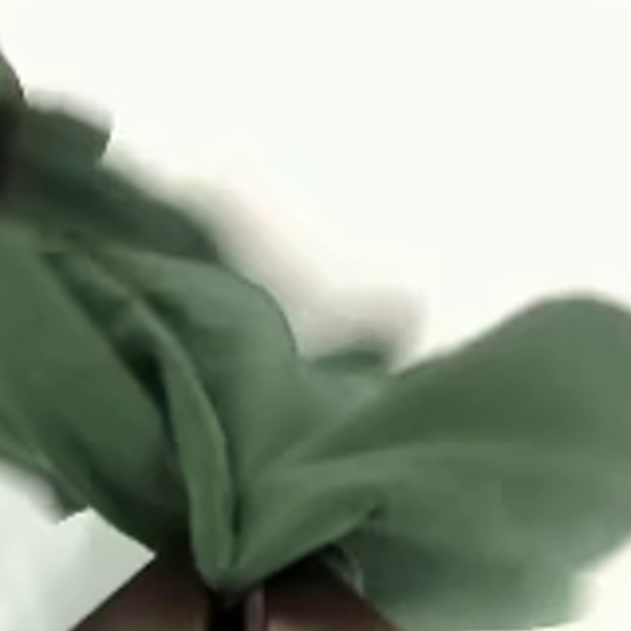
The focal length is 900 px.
Does the spot at 313,278 sit beyond the 10 inches mark from the camera?
Answer: Yes
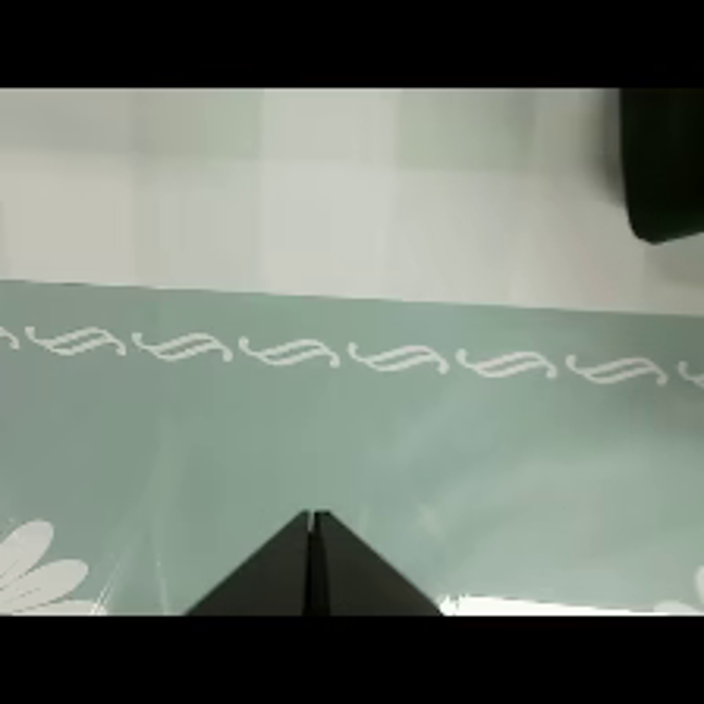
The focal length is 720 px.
Does the spot at 419,180 sit beyond the 4 inches mark from the camera?
Answer: Yes
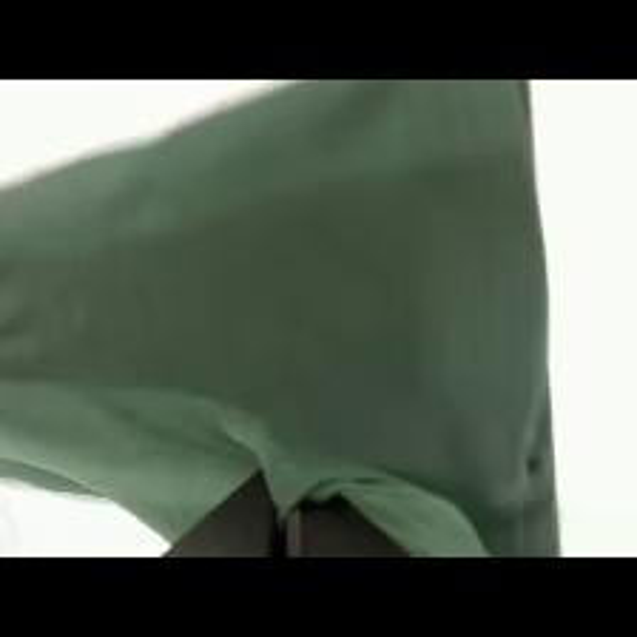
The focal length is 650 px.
Does the spot at 573,237 sit beyond the 10 inches mark from the camera?
Answer: No
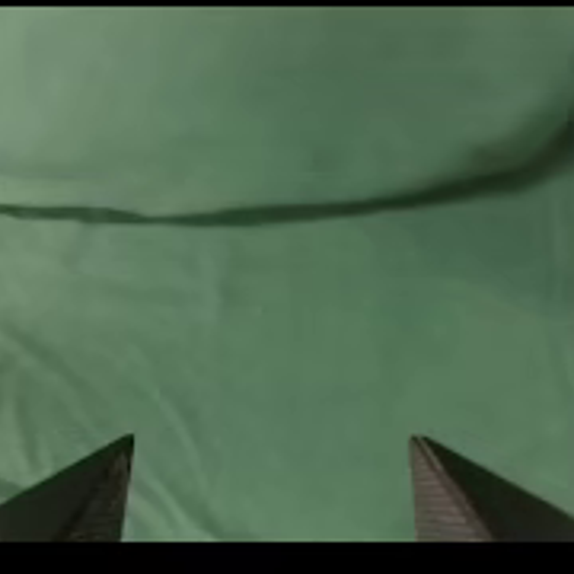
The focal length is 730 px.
Does the spot at 336,384 sit beyond the 7 inches mark from the camera?
Answer: Yes
